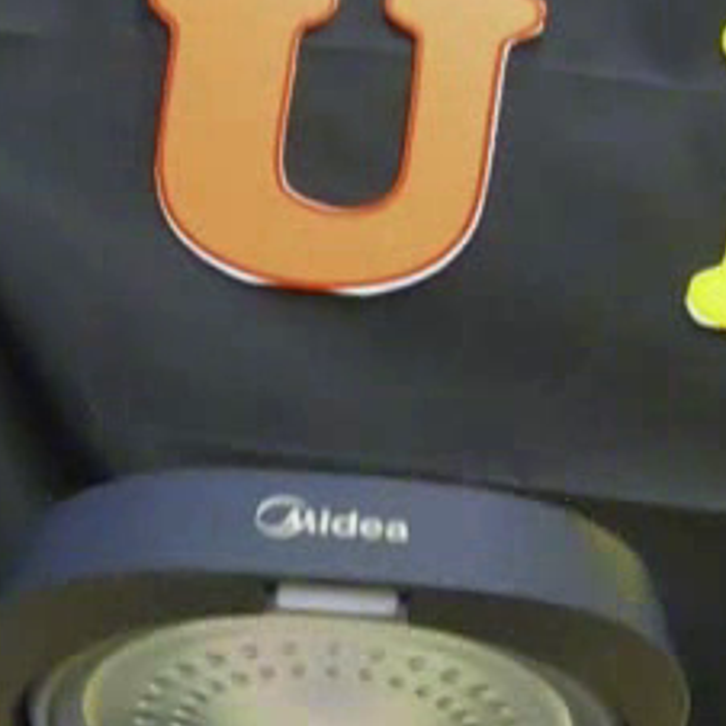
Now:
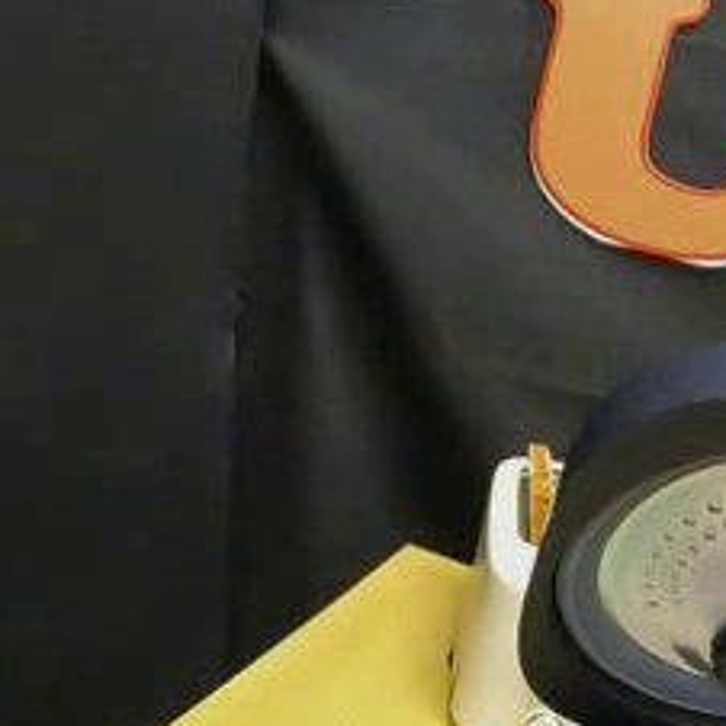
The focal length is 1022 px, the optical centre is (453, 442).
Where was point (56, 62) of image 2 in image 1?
out of view
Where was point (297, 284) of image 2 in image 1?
out of view
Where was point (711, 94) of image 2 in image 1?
[349, 100]
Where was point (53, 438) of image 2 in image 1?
out of view
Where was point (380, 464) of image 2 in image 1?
hidden
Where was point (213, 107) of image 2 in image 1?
out of view
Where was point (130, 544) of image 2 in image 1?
out of view
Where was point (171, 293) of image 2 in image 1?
out of view
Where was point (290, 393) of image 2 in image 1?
out of view
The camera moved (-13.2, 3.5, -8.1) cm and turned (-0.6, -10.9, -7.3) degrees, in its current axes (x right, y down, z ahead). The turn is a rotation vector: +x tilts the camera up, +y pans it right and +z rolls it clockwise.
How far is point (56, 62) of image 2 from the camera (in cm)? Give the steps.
Match in image 1: out of view, so can't triangulate
Depth by eye ≈ 76.4 cm
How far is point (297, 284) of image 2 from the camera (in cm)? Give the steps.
Match in image 1: out of view, so can't triangulate
Depth by eye ≈ 102.7 cm
